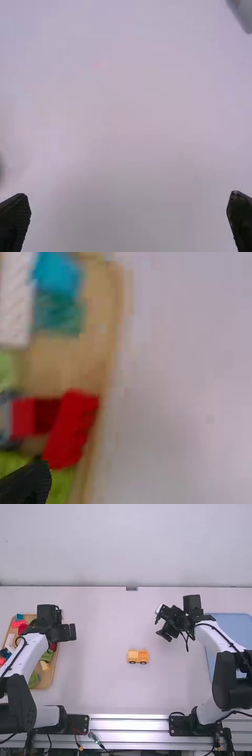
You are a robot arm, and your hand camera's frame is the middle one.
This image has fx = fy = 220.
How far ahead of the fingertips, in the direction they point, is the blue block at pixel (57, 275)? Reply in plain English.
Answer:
About 15.3cm.
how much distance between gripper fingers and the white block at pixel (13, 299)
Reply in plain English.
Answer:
Around 20.5cm to the white block at pixel (13, 299).
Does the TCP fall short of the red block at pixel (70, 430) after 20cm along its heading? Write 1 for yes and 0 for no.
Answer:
0
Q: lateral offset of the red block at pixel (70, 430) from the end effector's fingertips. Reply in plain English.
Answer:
That's 7.0cm left.
